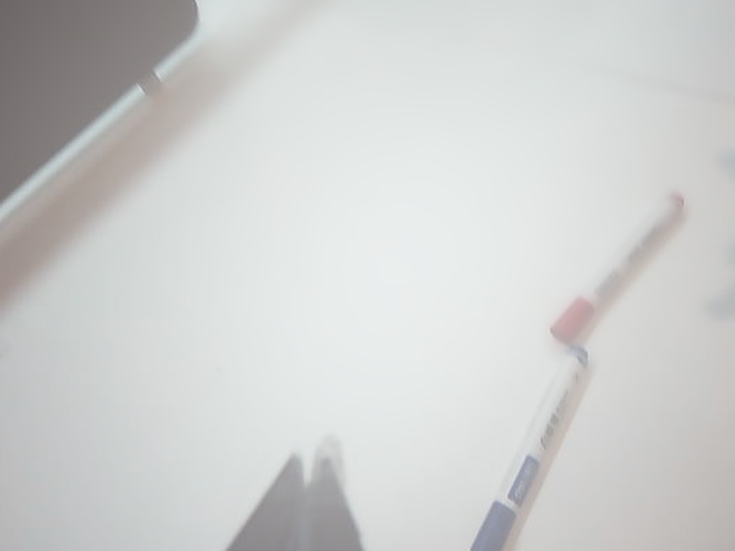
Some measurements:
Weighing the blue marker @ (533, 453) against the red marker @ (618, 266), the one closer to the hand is the blue marker.
